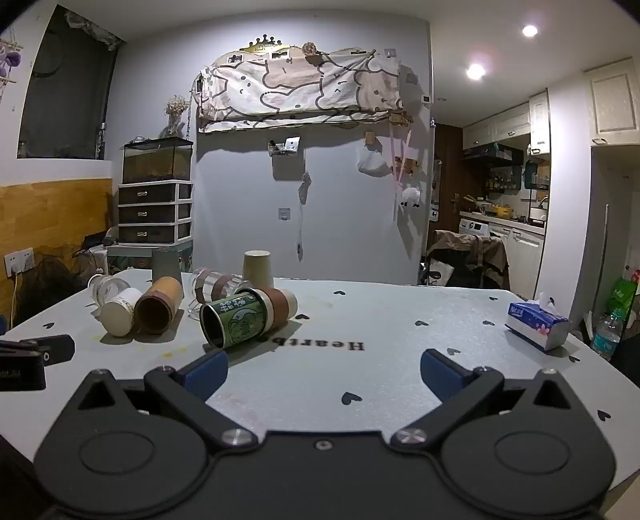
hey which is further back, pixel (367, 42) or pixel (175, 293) Pixel (367, 42)
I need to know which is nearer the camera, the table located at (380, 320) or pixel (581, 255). The table located at (380, 320)
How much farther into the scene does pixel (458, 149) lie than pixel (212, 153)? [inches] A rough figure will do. 74 inches
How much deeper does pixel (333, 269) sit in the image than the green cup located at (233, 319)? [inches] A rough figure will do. 40 inches
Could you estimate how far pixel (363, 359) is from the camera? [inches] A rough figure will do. 17 inches
